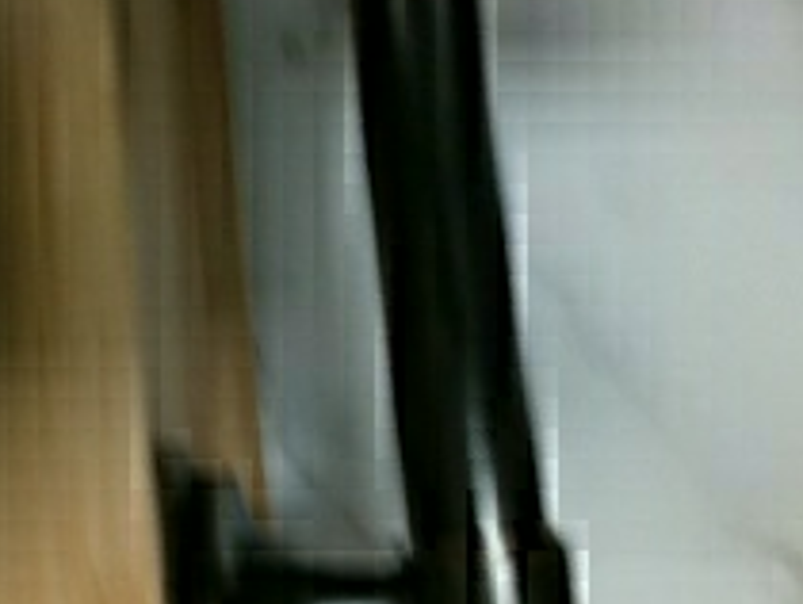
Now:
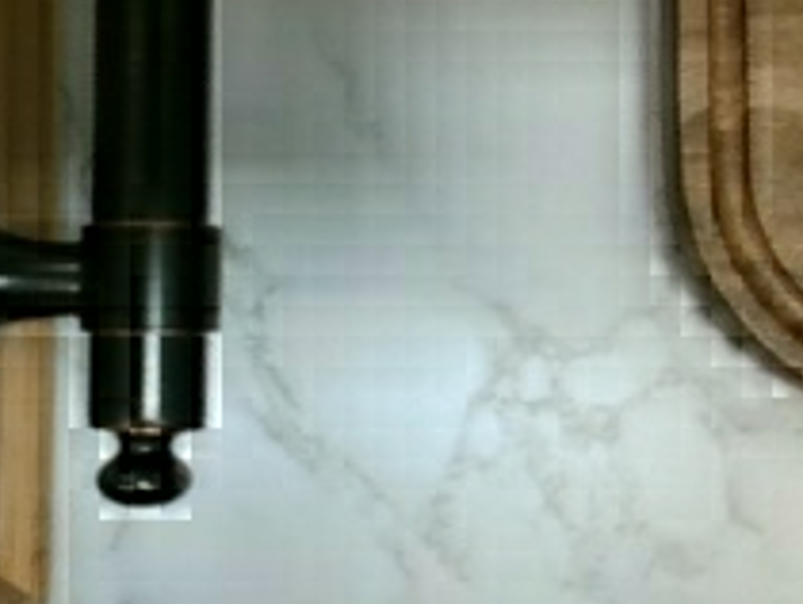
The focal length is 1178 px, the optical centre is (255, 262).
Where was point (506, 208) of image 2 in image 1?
[773, 440]
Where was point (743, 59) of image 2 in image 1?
out of view
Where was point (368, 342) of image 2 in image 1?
[636, 603]
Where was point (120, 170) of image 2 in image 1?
[444, 484]
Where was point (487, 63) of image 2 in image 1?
[729, 282]
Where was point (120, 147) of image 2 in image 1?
[441, 457]
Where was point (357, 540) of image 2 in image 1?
out of view
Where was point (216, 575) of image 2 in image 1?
out of view
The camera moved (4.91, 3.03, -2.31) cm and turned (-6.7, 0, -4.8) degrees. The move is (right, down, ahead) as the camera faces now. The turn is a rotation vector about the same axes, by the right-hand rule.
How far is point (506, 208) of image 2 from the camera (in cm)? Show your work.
Same point in image 1: (773, 440)
Lens distortion: small
With the camera's turn undone = (773, 440) rotated by (6.7, 0, 4.8) degrees = (756, 343)
Parallax in x = 756 - 506 = 250 px
Pixels from centre = 756 - 255 = 501 px
Depth = (focal length * move right - pixels from centre * move ahead) / parallax = (1178 * 4.91 - 501 * (-2.31)) / 250 = (5783.98 - (-1157.31)) / 250 = 6941.29 / 250 = 27.8 cm
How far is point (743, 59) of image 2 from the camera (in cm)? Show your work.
Same point in image 1: out of view, so can't triangulate
Depth ≈ 26.2 cm
